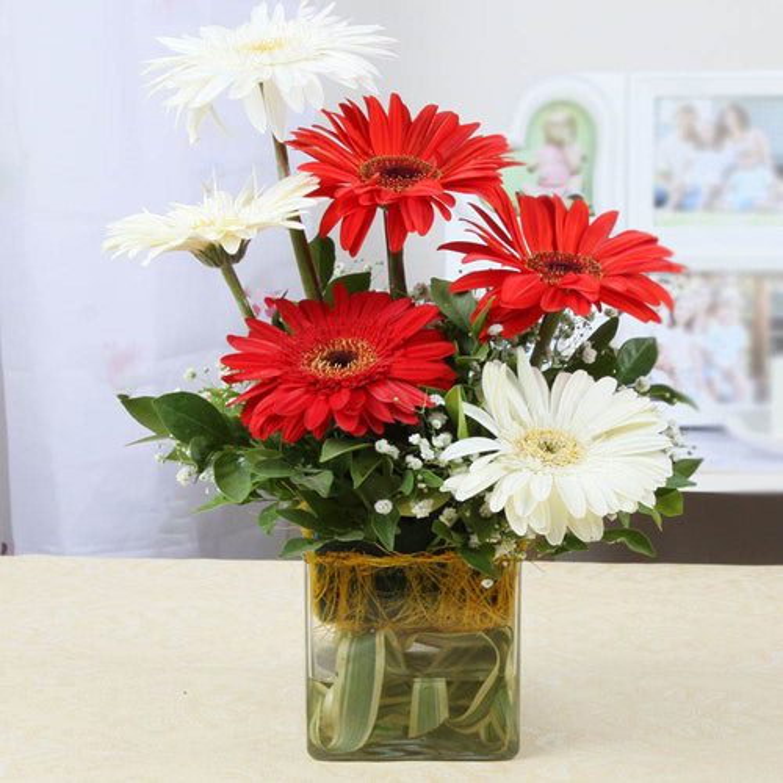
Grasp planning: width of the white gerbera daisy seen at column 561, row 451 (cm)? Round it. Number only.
10
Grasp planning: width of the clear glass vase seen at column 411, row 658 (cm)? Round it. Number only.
11
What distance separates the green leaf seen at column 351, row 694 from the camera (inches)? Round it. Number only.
33
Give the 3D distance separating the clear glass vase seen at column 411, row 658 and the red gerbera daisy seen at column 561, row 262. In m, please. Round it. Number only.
0.20
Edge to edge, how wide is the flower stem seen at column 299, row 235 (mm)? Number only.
6
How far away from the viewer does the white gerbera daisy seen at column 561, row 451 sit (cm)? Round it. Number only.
79
